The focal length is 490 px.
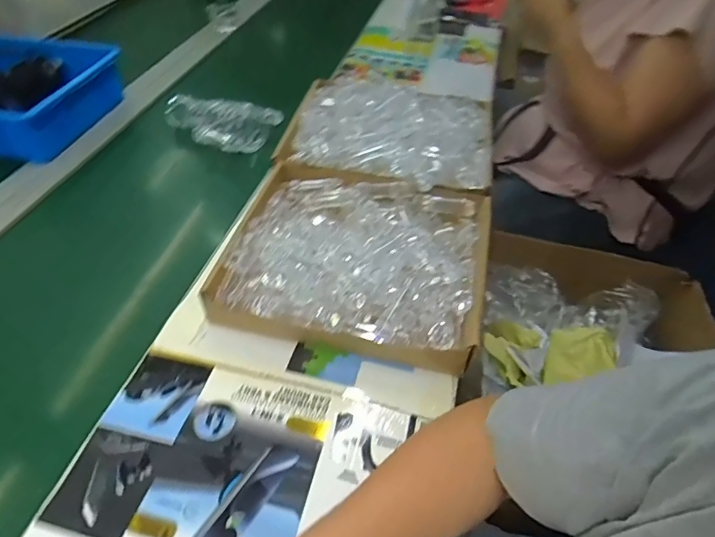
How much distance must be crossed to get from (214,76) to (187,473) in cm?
109.7

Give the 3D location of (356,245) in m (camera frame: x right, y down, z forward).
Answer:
(-0.001, -0.027, 0.580)

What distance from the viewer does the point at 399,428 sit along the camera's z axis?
1.602ft

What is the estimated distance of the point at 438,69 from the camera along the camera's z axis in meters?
1.112

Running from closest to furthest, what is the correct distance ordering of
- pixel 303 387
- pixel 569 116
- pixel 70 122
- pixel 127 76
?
pixel 303 387 < pixel 70 122 < pixel 569 116 < pixel 127 76

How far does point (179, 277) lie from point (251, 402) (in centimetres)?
43.6

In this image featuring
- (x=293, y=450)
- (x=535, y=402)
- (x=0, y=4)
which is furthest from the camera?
(x=0, y=4)

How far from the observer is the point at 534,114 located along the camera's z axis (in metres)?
0.966

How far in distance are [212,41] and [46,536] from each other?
111.7 centimetres

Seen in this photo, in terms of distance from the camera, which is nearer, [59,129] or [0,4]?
[59,129]

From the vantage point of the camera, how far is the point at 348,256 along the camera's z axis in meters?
0.554

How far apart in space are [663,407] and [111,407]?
1.564 ft

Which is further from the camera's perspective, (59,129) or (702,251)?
(702,251)

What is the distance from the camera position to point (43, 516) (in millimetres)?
417

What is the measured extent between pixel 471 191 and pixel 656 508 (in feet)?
1.594

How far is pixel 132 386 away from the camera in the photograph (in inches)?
20.11

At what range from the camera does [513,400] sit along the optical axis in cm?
39.9

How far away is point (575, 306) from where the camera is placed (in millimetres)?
850

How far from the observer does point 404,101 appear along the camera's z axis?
780 mm

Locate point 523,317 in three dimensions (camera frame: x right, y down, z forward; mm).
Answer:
(273, 81, 806)

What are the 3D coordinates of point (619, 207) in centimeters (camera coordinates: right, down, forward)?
(46.8, -10.9, 87.5)

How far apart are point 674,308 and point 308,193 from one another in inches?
23.14

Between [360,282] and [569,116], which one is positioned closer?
[360,282]
